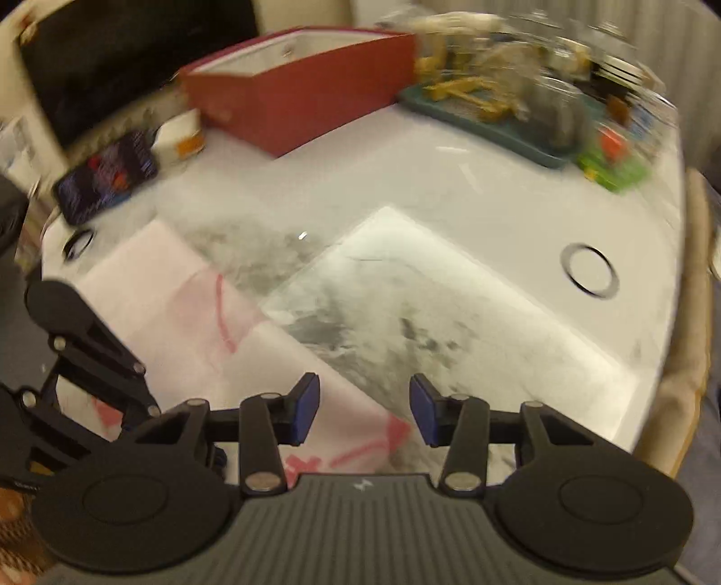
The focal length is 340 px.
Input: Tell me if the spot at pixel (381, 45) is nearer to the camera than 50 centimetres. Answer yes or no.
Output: Yes
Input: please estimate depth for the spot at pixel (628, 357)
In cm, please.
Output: About 17.4 centimetres
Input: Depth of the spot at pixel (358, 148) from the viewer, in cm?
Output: About 31.5 centimetres
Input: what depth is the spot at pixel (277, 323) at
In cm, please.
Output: About 21.0 centimetres
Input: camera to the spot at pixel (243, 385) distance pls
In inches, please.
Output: About 7.4 inches
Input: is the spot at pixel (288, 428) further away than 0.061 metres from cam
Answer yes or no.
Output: Yes
